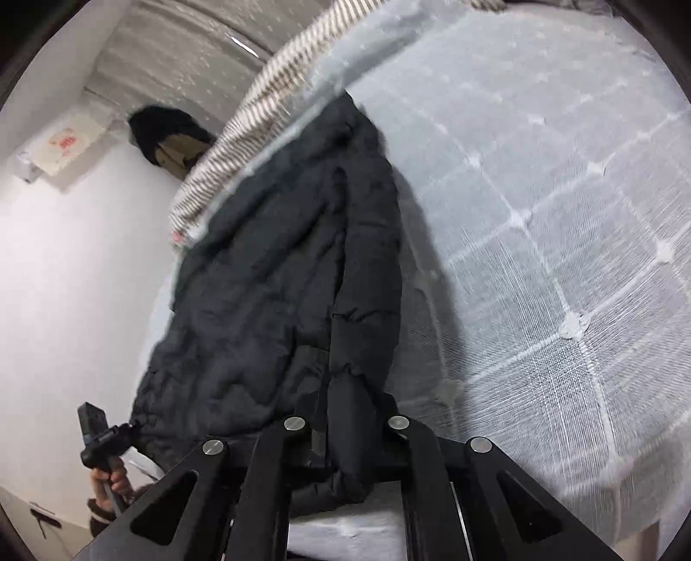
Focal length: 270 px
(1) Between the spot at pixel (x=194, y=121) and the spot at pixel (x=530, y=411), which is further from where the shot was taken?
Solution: The spot at pixel (x=194, y=121)
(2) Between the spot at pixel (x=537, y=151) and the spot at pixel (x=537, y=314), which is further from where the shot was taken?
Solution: The spot at pixel (x=537, y=151)
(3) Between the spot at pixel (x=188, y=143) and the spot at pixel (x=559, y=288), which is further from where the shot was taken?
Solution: The spot at pixel (x=188, y=143)
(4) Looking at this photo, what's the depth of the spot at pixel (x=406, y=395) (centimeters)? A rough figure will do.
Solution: 14 centimeters
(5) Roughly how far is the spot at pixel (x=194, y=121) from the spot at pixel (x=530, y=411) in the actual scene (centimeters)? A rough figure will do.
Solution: 284 centimeters
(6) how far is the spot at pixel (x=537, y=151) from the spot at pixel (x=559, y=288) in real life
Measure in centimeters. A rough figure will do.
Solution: 11 centimeters
